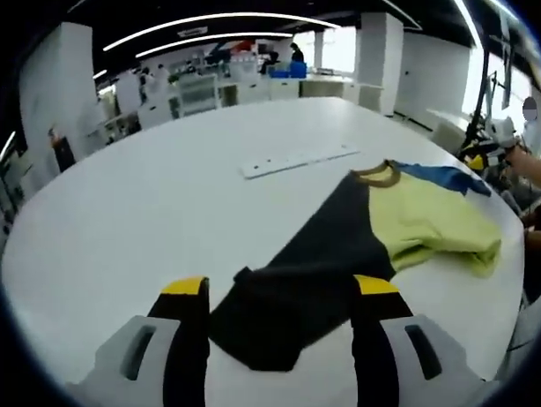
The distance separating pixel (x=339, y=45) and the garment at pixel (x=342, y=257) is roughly 583.4 centimetres.
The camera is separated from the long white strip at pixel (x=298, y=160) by 37.5 centimetres.
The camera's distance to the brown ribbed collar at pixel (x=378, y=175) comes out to 32.8 centimetres.
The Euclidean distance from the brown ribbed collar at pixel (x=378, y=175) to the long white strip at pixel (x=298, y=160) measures 16.8 centimetres.
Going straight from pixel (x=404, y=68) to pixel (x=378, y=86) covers 156.7 centimetres.
